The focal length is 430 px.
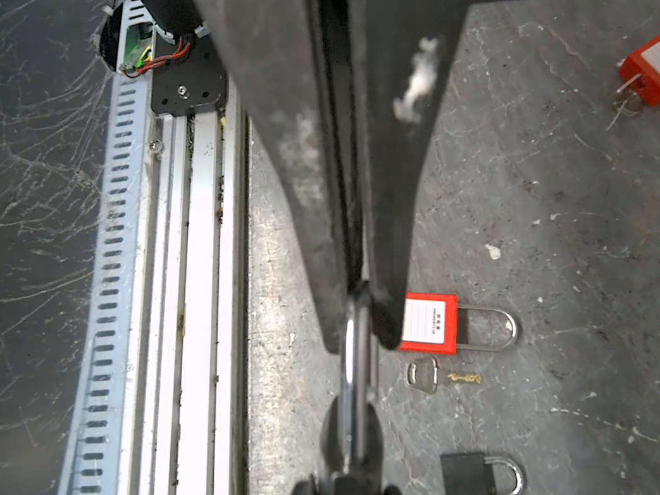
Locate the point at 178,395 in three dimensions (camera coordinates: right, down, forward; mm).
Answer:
(-118, 110, 338)

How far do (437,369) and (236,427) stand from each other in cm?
15.5

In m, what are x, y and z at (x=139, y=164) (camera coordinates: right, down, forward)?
(-0.172, -0.069, 0.397)

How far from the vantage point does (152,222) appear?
379 mm

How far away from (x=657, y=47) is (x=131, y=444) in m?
0.48

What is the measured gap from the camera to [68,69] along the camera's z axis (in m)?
0.45

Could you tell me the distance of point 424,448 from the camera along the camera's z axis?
0.29 metres

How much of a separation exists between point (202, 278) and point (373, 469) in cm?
30.2

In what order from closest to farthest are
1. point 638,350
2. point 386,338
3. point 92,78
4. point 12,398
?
point 386,338 → point 638,350 → point 12,398 → point 92,78

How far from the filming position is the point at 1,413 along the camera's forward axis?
356 mm

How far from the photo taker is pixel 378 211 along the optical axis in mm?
74

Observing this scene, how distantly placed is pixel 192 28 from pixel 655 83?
388mm

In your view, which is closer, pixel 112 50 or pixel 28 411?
pixel 28 411

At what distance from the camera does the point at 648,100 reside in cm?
31.9

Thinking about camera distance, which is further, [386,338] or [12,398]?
[12,398]

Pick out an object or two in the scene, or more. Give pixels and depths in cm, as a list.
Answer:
- key (424, 376): 29.9 cm

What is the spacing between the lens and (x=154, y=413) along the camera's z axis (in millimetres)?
331

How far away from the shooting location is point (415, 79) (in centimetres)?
6.3
